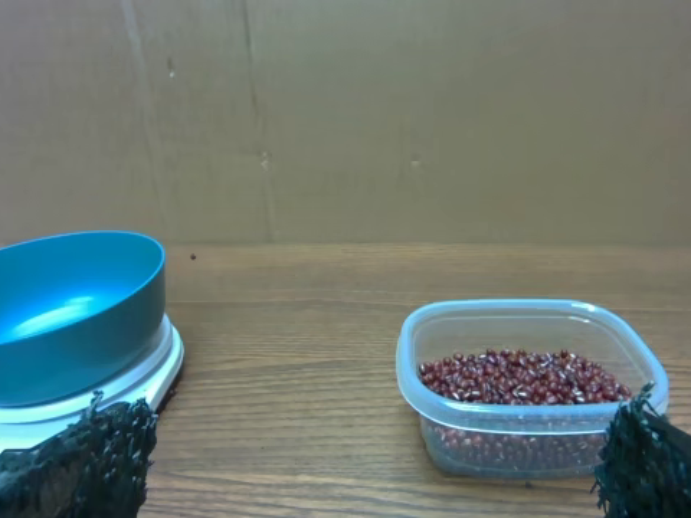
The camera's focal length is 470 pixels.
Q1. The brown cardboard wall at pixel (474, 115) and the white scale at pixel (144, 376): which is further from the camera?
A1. The brown cardboard wall

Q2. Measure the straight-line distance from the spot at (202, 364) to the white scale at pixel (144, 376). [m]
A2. 0.063 metres

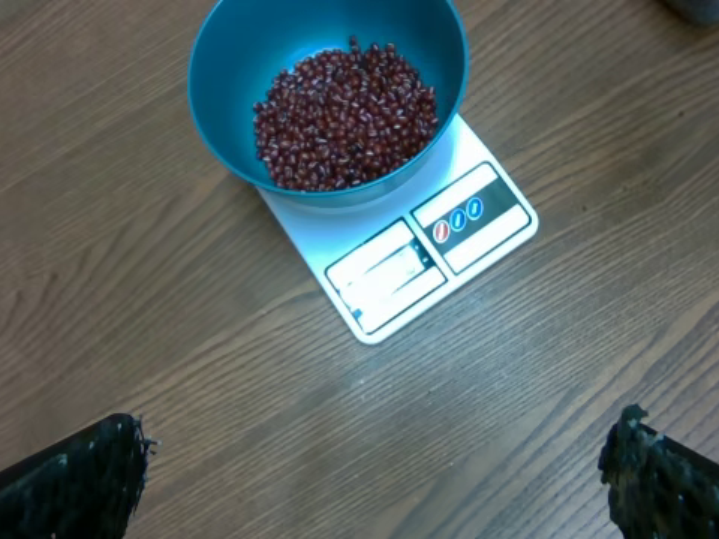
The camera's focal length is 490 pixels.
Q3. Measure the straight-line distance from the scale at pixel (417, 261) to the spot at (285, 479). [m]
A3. 0.175 metres

